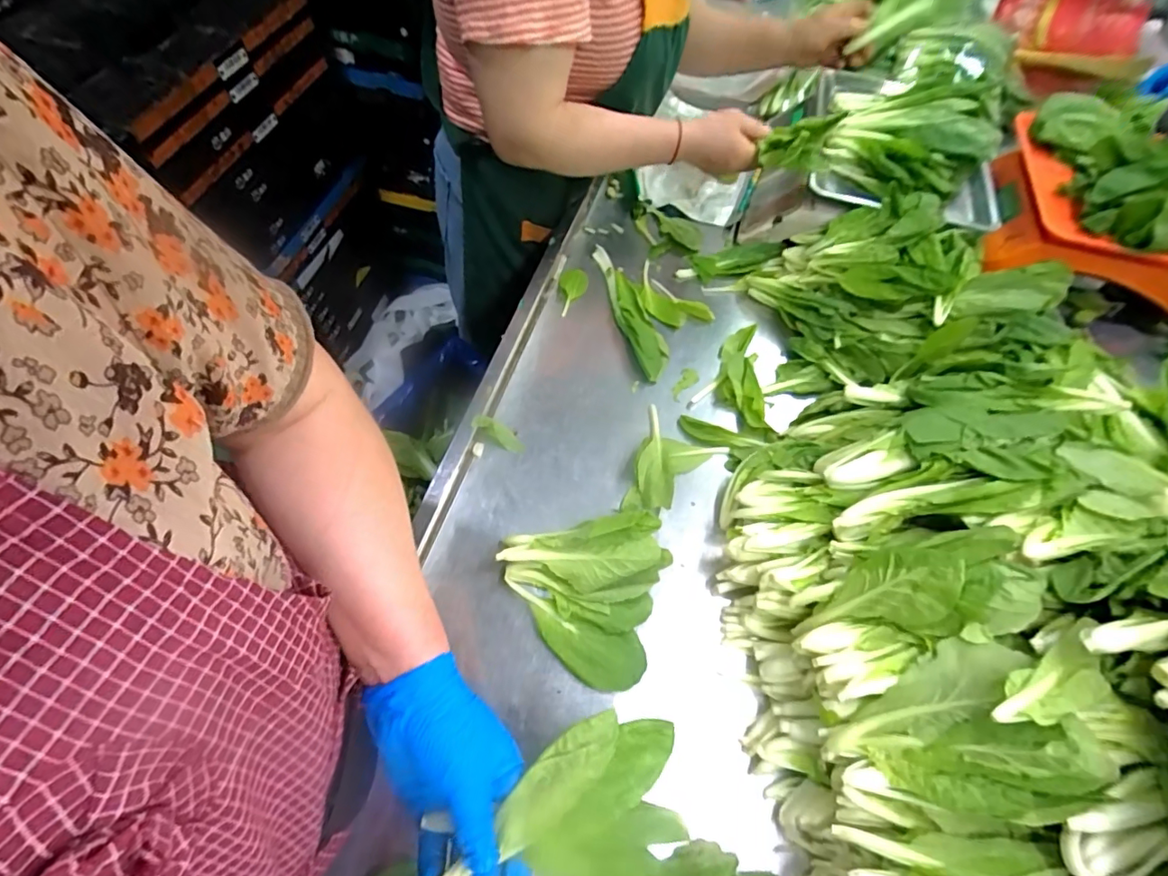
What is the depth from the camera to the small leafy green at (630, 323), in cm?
73.9
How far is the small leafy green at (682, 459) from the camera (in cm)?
61.0
